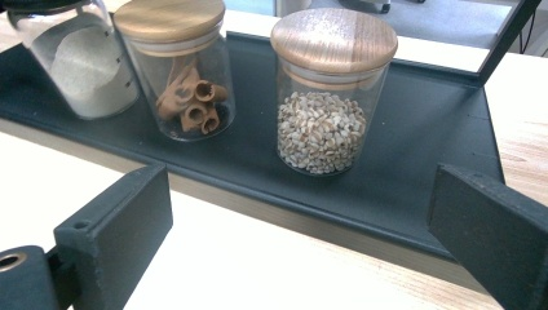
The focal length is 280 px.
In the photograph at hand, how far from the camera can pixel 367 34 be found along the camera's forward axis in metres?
0.14

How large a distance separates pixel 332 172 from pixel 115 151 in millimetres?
154

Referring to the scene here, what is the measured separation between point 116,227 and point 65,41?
0.18 metres

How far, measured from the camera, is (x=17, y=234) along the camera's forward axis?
16.9cm

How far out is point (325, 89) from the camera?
0.14m

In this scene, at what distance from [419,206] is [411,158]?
4.1cm

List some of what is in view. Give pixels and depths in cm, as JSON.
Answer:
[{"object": "powder jar", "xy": [84, 58], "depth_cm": 19.3}, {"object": "grain jar", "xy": [322, 123], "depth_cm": 15.6}, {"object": "cinnamon jar", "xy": [188, 84], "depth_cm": 17.7}]

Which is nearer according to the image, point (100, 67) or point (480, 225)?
point (480, 225)

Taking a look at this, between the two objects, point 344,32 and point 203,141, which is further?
point 203,141

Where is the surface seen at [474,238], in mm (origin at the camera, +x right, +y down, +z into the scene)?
(55, 23, 77)

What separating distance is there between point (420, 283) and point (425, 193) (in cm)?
5.8

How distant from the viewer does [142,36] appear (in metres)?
0.15

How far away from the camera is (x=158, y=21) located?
0.15 metres

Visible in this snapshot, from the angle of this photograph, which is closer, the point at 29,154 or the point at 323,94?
the point at 323,94

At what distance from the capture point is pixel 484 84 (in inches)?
10.30

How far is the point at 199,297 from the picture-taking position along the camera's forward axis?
143 mm

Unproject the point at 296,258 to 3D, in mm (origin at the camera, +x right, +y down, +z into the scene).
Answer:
(13, 58, 156)

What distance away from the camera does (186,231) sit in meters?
0.17
